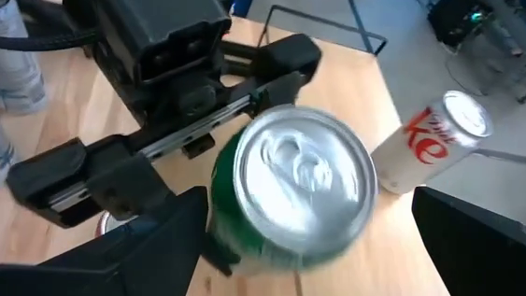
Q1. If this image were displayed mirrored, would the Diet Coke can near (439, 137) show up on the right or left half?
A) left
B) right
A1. A

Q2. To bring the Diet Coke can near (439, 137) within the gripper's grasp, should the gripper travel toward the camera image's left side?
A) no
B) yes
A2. A

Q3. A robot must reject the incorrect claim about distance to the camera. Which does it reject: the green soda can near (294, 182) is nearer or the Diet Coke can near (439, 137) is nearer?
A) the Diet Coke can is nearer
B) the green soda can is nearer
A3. A

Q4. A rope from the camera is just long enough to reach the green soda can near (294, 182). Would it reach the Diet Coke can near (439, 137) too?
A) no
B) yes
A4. A

